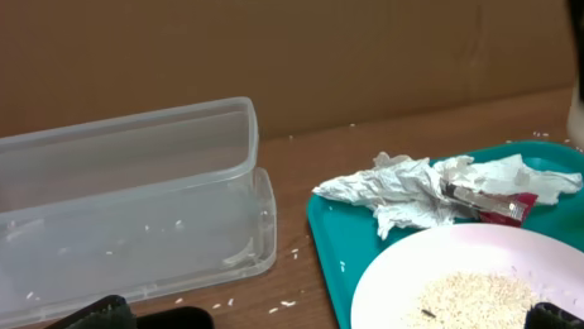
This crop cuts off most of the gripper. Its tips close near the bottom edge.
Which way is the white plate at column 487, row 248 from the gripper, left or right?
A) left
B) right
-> B
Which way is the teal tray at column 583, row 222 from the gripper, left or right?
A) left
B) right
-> B
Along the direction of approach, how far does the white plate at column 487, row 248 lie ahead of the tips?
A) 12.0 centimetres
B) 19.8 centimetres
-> B
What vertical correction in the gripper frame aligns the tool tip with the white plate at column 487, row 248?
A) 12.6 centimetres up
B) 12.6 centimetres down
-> B
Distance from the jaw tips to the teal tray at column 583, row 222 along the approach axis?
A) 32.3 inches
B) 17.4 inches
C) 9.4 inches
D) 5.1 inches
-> C
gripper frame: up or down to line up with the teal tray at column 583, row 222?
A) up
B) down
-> B
